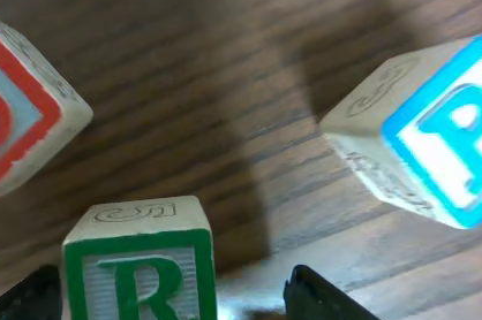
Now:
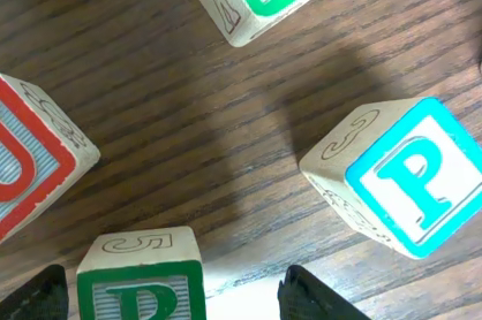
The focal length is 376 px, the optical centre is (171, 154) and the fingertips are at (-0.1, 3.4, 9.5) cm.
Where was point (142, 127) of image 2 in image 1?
[141, 82]
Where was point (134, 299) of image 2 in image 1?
[131, 275]
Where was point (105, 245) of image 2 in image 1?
[98, 215]
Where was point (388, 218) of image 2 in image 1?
[430, 180]
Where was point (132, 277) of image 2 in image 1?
[129, 248]
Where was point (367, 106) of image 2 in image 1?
[401, 56]
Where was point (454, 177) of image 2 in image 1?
out of view
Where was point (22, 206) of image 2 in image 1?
out of view
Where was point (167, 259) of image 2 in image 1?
[170, 228]
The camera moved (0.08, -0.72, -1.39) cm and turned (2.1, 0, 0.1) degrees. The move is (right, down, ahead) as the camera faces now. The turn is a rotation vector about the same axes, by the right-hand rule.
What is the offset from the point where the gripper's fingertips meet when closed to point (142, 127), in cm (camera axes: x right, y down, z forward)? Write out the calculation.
In image 1: (141, 82)
Lens distortion: small
Corrected for the turn = (141, 82) rotated by (-2.1, 0, -0.1) degrees = (141, 96)
Disparity in y = 96 - 127 = -31 px
Pixels from centre = 96 - 154 = -58 px
Depth = (focal length * move down - pixels from centre * move ahead) / disparity = (376 * (-0.72) - (-58) * (-1.39)) / (-31) = (-270.72 - 80.62) / (-31) = -351.34 / (-31) = 11.3 cm
Right of the camera = (x - centre x) * depth / focal length = (142 - 171) * 11.3 / 376 = -0.9 cm
Down from the camera = (y - centre y) * depth / focal length = (127 - 154) * 11.3 / 376 = -0.8 cm
From the fingertips = (right, down, depth) - fingertips = (-0.9, -0.8, 11.3) - (-0.1, 3.4, 9.5) = (-0.8, -4.2, 1.8) cm
Would the fingertips close on that exact spot? no
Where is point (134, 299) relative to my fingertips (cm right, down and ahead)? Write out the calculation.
In image 1: (131, 275)
Lens distortion: small
Corrected for the turn = (131, 275) rotated by (-2.1, 0, -0.1) degrees = (131, 290)
Disparity in y = 290 - 299 = -9 px, too small to triangulate
Depth by eye ~ 8.7 cm
Right of the camera = (x - centre x) * depth / focal length = (134 - 171) * 8.7 / 376 = -0.9 cm
Down from the camera = (y - centre y) * depth / focal length = (299 - 154) * 8.7 / 376 = 3.4 cm
From the fingertips = (right, down, depth) - fingertips = (-0.9, 3.4, 8.7) - (-0.1, 3.4, 9.5) = (-0.8, 0.0, -0.8) cm
Would the fingertips close on that exact spot? yes
